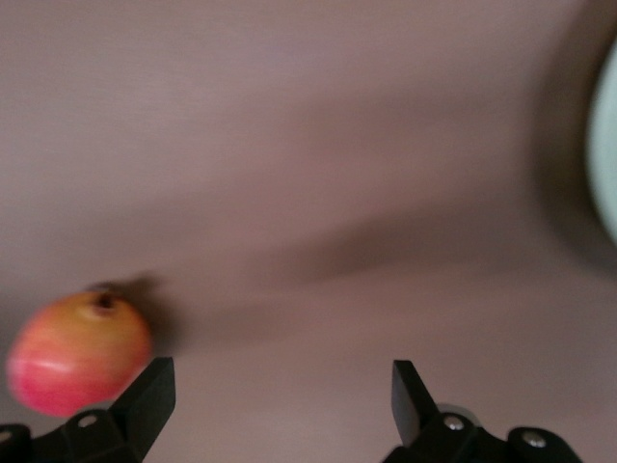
In the direction the gripper is pointing, how far off is the red-yellow pomegranate? A rough figure will do. Answer in a sentence.
The fingertips would draw level with the red-yellow pomegranate after a forward move of 0.05 m.
teleop check: sideways distance from claw to the red-yellow pomegranate? A rough figure will do. Answer in a sentence.
The side-to-side move that centers the gripper on the red-yellow pomegranate is 0.12 m to the left.
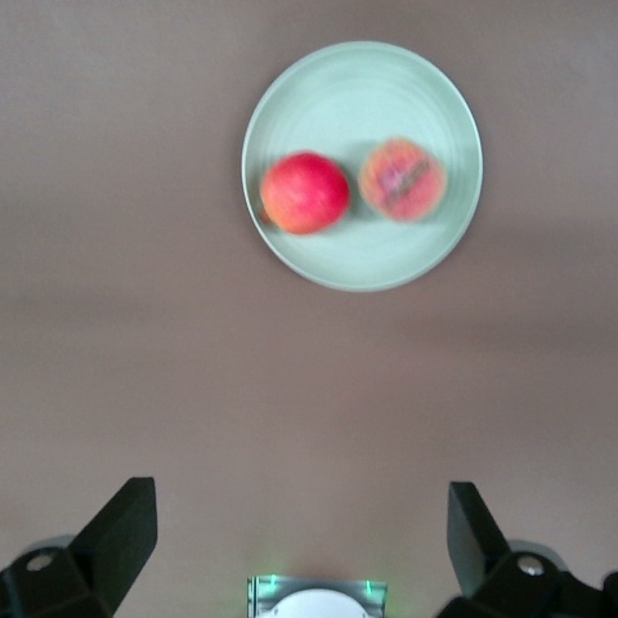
In the direction the gripper is pointing, how far off is the red-yellow pomegranate @ <305, 189>? A rough figure will do. Answer in a sentence.
The fingertips would draw level with the red-yellow pomegranate @ <305, 189> after a forward move of 0.29 m.
teleop check: sideways distance from claw to the green plate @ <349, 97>? A rough figure will do. Answer in a sentence.
The side-to-side move that centers the gripper on the green plate is 0.02 m to the right.
